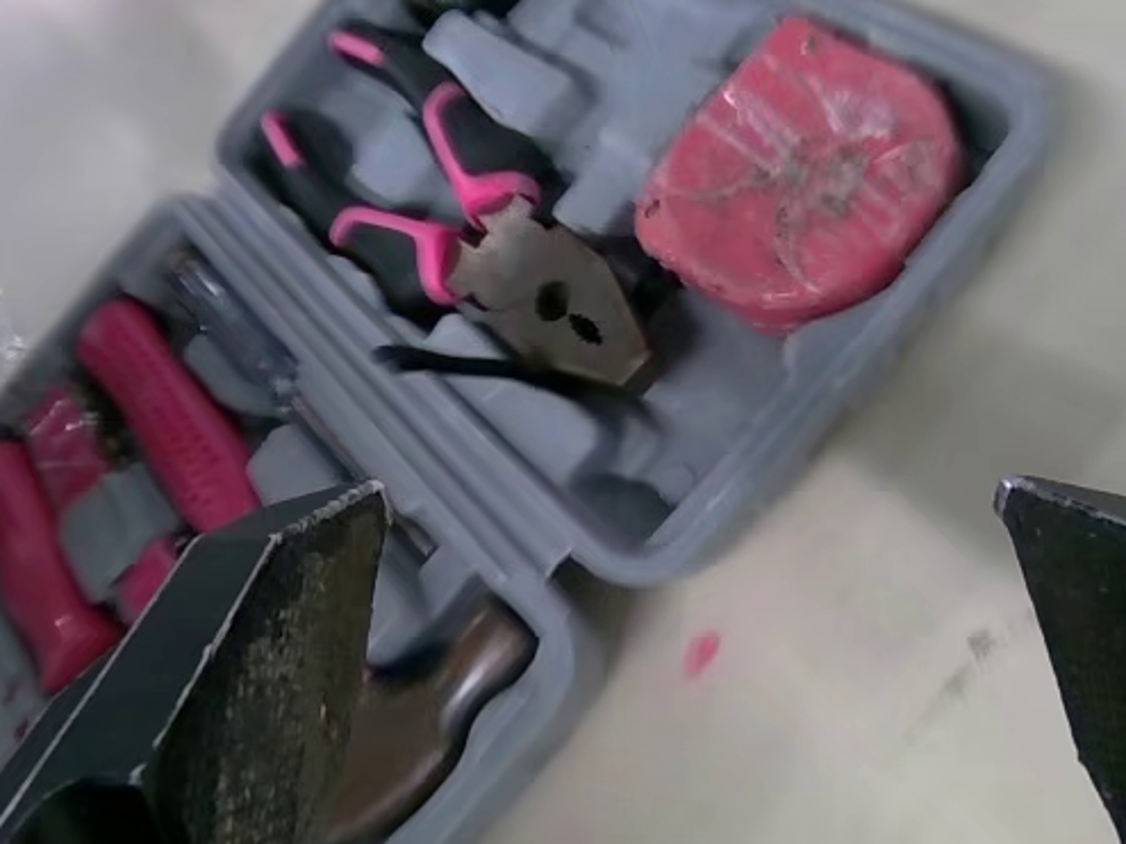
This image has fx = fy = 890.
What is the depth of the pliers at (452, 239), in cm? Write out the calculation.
Physical span ~ 5.1 cm
Opposite edges: (392, 307), (536, 146)
Span in the image = sqrt((536 - 392)**2 + (307 - 146)**2) = 216 px
Distance = focal length * physical span / span in the image = 890 * 5.1 / 216 = 21.0 cm
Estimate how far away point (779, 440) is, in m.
0.161
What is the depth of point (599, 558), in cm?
16.9
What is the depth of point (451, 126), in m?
0.210
